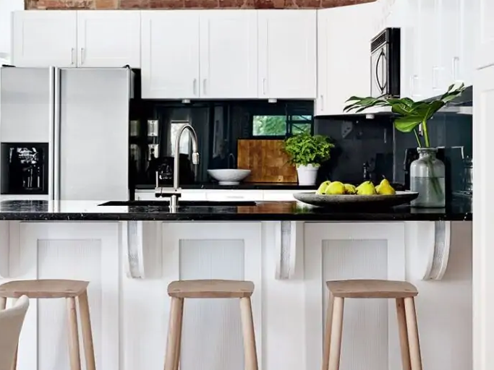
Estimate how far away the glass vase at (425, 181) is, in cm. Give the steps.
Endpoints: (427, 148), (427, 208)
True size ≈ 26.0 cm
Size in pixels = 208 - 148 = 60 px
Focal length ≈ 760 px
Distance from the camera = focal length * true size / size in pixels = 760 * 26.0 / 60 = 329.3 cm
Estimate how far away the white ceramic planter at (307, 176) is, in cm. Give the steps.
Endpoints: (296, 168), (318, 168)
True size ≈ 17.5 cm
Size in pixels = 318 - 296 = 22 px
Distance from the camera = focal length * true size / size in pixels = 760 * 17.5 / 22 = 604.5 cm
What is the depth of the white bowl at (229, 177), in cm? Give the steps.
Endpoints: (208, 173), (250, 173)
True size ≈ 32.3 cm
Size in pixels = 250 - 208 = 42 px
Distance from the camera = focal length * true size / size in pixels = 760 * 32.3 / 42 = 584.5 cm
